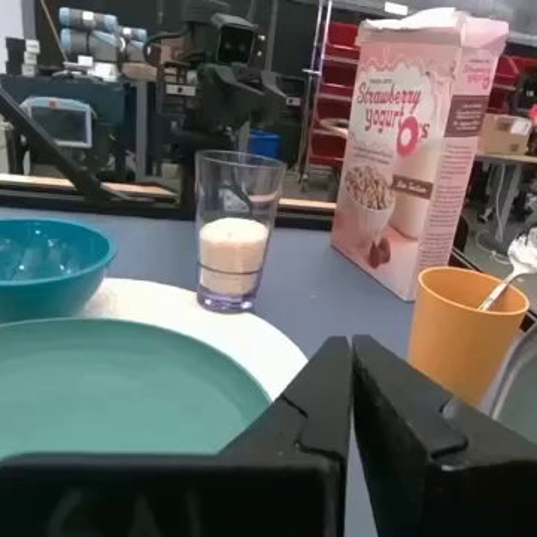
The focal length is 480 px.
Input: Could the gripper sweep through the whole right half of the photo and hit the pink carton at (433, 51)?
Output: yes
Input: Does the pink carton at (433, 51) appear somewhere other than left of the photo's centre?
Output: yes
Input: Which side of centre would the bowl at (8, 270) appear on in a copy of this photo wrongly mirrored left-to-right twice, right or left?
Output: left
